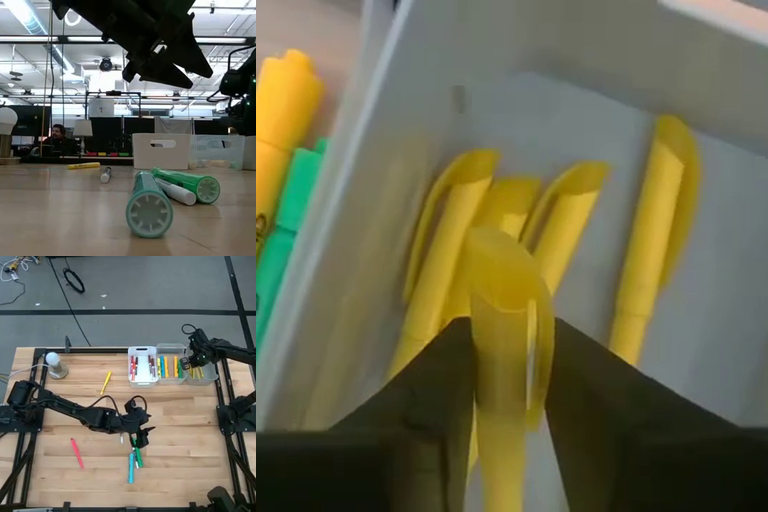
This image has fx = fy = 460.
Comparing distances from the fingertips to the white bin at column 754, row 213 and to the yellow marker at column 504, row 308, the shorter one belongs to the yellow marker.
